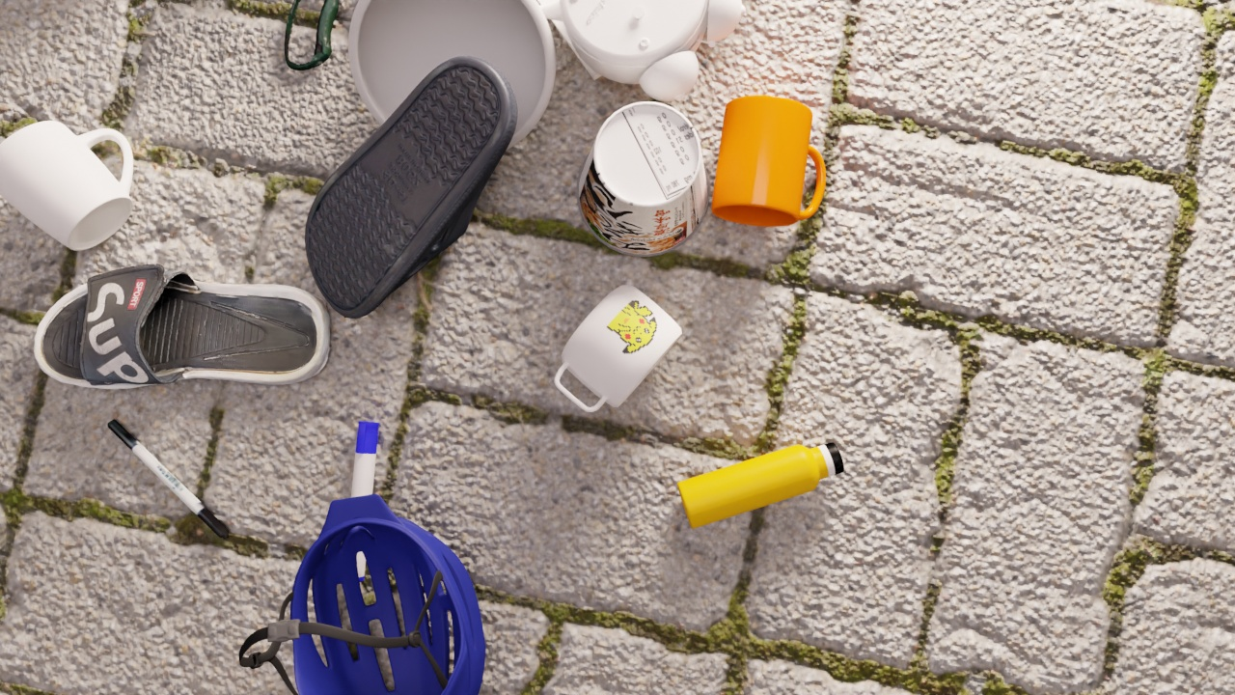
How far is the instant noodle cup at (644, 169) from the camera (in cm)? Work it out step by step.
Edge pixels: (644, 101), (644, 256)
True size across the view: about 13.4 cm
Size in pixels = 256 - 101 = 155 px
Focal length: about 890 px
Depth = focal length * true size / size in pixels = 890 * 13.4 / 155 = 76.9 cm
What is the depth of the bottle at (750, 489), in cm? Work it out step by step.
Edge pixels: (683, 506), (840, 455)
True size across the view: about 14.7 cm
Size in pixels = sqrt((840 - 683)^2 + (506 - 455)^2) = 165 px
Depth = focal length * true size / size in pixels = 890 * 14.7 / 165 = 79.3 cm
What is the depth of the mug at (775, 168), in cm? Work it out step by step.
Edge pixels: (766, 95), (766, 226)
True size across the view: about 11.7 cm
Size in pixels = 226 - 95 = 131 px
Depth = focal length * true size / size in pixels = 890 * 11.7 / 131 = 79.5 cm
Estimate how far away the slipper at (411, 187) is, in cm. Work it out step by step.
Edge pixels: (510, 89), (318, 288)
True size across the view: about 24.3 cm
Size in pixels = sqrt((510 - 318)^2 + (288 - 89)^2) = 277 px
Depth = focal length * true size / size in pixels = 890 * 24.3 / 277 = 78.1 cm
